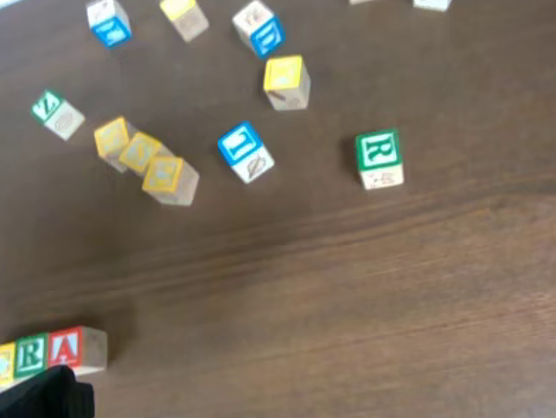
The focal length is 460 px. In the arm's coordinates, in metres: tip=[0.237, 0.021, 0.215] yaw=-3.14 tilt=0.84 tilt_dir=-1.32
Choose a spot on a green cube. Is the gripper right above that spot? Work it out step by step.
Green cube: at (27, 363)
Going straight down, the gripper lands at: (393, 404)
Gap right in the image ≈ -0.270 m
Gap up in the image ≈ 0.025 m
Image right, in the arm's axes = (cos(yaw), sin(yaw)) = (cos(-3.14), sin(-3.14)) = (-1.000, -0.002)
Image up, in the arm's axes = (-sin(yaw), cos(yaw)) = (0.002, -1.000)
Move = gap right × image right + gap up × image up = -0.270 × (-1.000, -0.002) + 0.025 × (0.002, -1.000) = (0.270, -0.024) m
New position = tip + move = (0.237, 0.021) + (0.270, -0.024) = (0.507, -0.003) m
Distance to move = √(0.270² + (-0.024)²) = 0.271 m
Lined up (within 0.02 m)? 0.271 ≥ 0.02, so no
